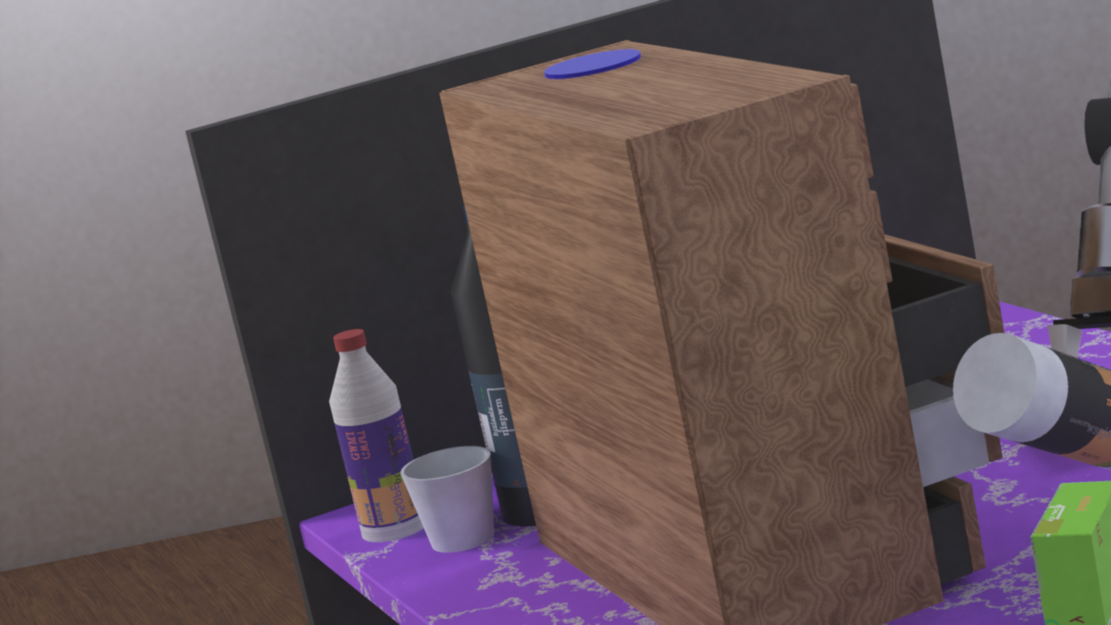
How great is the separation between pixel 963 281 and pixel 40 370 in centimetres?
359.5

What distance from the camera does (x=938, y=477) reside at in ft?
6.41

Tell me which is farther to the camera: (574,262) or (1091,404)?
(574,262)

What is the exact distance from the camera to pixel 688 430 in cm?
185.2

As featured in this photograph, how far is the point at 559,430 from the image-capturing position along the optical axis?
83.88 inches

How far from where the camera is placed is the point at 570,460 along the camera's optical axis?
83.79 inches

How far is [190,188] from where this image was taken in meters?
5.14

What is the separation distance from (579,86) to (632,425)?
0.30 meters

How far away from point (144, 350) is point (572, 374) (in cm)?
330.2

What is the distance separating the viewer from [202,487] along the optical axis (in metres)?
5.31

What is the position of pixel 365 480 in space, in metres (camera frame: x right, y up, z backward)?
(-0.184, -0.163, -2.361)

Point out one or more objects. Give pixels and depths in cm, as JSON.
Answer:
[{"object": "bottle", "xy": [372, 442], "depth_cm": 234.8}]

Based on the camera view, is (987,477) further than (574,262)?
Yes

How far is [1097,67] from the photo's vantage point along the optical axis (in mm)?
5065

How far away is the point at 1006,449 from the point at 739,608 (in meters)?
0.48

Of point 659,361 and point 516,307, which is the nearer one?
point 659,361

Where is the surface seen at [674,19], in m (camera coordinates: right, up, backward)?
(0.126, 0.309, -2.566)

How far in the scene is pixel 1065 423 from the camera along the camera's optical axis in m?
1.83
